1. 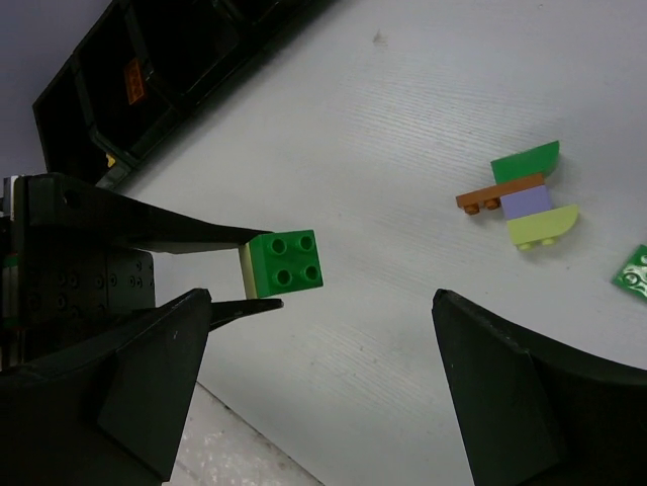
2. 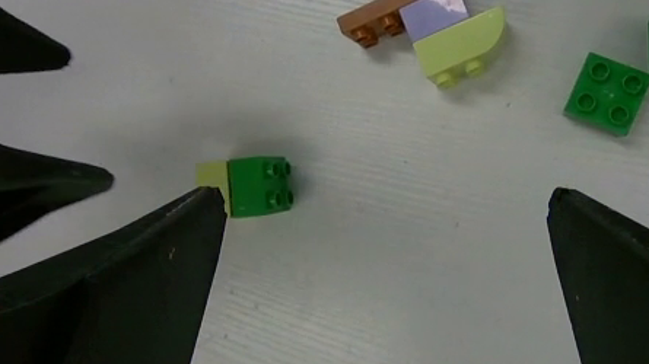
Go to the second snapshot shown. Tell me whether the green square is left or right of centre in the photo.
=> right
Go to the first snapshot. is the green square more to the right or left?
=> right
